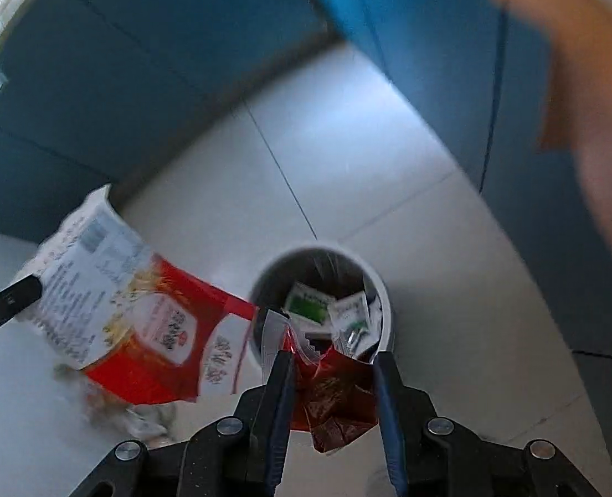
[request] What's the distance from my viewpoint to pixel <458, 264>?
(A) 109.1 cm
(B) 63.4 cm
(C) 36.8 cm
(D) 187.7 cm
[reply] B
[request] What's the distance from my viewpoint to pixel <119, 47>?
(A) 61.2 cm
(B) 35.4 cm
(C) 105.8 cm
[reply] A
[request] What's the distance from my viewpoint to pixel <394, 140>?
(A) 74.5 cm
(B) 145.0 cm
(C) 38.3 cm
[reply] A
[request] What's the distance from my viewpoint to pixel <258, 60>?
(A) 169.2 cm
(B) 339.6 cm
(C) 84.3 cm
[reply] C
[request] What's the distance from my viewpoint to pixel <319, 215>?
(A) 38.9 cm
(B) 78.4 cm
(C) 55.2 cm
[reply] B
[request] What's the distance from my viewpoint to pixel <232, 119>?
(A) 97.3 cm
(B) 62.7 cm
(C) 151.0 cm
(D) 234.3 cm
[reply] A
